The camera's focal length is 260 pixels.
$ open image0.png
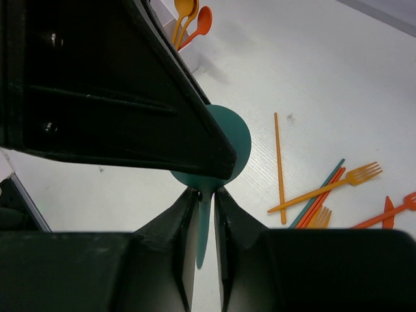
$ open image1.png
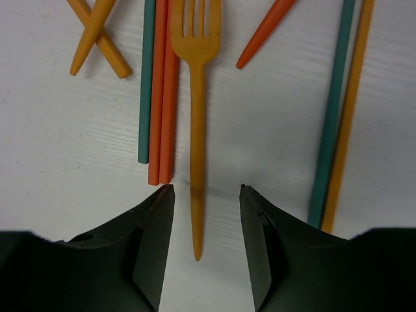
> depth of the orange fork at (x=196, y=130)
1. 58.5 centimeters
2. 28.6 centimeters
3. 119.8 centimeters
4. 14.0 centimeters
4
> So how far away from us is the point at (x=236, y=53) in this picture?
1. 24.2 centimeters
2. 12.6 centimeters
2
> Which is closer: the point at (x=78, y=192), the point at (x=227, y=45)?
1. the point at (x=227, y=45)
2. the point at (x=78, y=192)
1
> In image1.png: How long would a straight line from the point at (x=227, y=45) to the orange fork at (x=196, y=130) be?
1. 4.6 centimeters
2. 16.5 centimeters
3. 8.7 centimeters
1
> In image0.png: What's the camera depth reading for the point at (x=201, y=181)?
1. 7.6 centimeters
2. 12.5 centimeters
2
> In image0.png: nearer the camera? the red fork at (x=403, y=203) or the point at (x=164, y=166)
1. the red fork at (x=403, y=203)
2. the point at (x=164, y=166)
2
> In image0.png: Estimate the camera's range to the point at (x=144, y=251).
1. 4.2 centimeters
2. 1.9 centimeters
1
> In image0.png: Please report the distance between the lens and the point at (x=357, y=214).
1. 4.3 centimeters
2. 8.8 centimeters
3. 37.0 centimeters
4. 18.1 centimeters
3
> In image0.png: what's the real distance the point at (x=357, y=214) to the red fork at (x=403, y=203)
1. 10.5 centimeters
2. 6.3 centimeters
2
